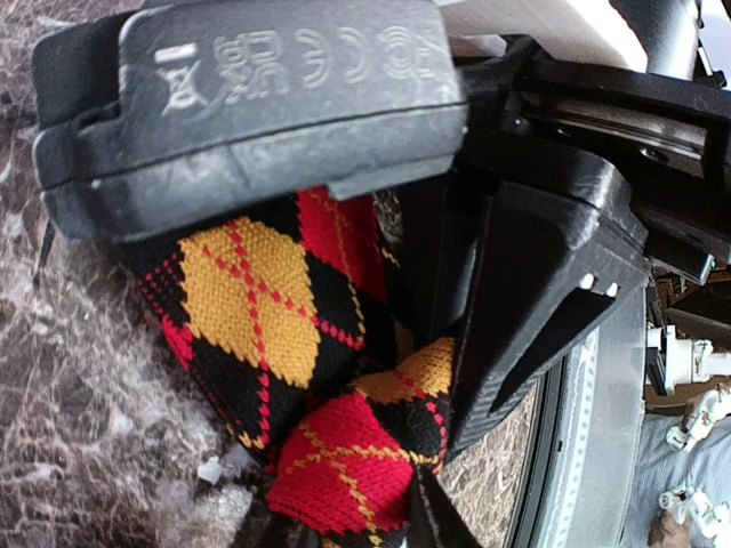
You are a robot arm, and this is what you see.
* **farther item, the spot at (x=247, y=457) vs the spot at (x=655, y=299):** the spot at (x=655, y=299)
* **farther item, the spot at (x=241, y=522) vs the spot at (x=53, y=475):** the spot at (x=241, y=522)
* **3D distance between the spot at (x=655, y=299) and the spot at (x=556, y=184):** 71.7 cm
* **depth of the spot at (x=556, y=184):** 6.4 cm
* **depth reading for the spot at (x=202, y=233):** 7.8 cm
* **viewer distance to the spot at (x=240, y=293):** 8.2 cm
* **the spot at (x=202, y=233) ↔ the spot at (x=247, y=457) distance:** 5.5 cm
